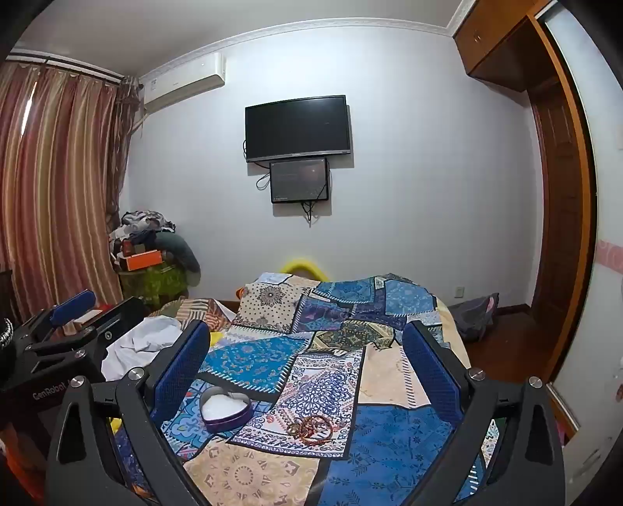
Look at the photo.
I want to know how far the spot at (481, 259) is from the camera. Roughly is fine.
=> 5 feet
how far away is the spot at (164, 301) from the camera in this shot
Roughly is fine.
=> 4 feet
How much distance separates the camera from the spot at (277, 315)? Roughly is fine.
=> 3 feet
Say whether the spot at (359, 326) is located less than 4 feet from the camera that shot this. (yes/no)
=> yes
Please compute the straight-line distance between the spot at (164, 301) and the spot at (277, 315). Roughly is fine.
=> 3 feet
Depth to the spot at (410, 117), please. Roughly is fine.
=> 5 feet
